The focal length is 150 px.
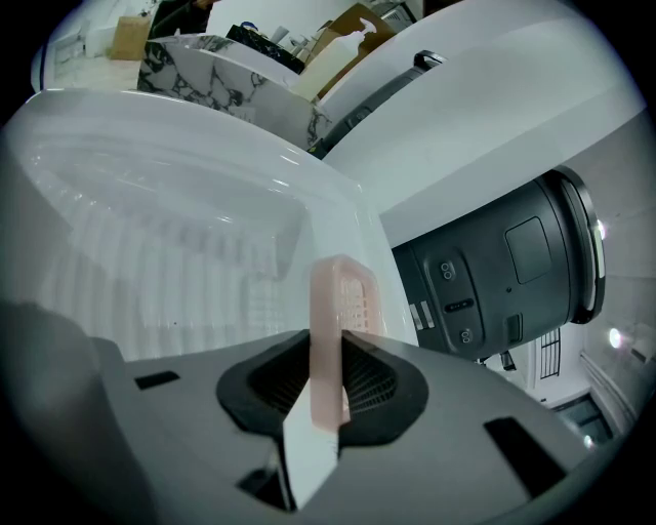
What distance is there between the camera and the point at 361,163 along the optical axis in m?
0.254

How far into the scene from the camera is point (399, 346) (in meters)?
0.073

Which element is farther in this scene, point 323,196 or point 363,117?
point 363,117

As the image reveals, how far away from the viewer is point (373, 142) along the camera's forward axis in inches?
9.24

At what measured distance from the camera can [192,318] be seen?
0.094 m

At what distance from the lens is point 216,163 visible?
3.97 inches

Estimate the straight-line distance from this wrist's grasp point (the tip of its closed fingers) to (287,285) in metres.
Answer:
0.072

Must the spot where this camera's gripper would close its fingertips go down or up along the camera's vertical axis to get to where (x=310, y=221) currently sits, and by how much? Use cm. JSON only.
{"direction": "up", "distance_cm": 9.1}

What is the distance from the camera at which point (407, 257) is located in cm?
45.6

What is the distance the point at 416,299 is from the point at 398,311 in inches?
13.69

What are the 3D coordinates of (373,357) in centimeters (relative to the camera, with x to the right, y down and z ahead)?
(2.3, 5.0, 6.7)

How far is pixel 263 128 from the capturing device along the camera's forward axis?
295 mm

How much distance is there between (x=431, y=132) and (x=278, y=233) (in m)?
0.257

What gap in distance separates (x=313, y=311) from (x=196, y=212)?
0.130 metres

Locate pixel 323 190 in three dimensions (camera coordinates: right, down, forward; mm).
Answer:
(-6, -84, 185)

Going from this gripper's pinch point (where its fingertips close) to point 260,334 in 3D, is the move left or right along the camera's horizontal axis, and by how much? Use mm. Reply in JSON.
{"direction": "left", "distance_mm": 58}

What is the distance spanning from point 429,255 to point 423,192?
0.293 metres

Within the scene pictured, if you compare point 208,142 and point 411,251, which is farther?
point 411,251

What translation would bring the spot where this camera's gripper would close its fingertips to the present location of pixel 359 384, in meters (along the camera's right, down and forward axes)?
(0.026, 0.023, -0.031)

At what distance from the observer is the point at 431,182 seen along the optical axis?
0.568ft

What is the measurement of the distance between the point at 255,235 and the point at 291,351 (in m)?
0.121

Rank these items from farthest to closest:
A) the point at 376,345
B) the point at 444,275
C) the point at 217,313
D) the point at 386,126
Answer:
the point at 444,275, the point at 386,126, the point at 217,313, the point at 376,345

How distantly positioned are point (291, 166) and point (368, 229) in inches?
4.98

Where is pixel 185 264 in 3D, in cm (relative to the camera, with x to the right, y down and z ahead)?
(-11.6, 0.6, 9.9)

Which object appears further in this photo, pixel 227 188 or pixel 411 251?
pixel 411 251

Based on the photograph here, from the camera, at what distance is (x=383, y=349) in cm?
7.2

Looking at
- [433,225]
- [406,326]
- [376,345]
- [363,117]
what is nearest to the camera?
[376,345]
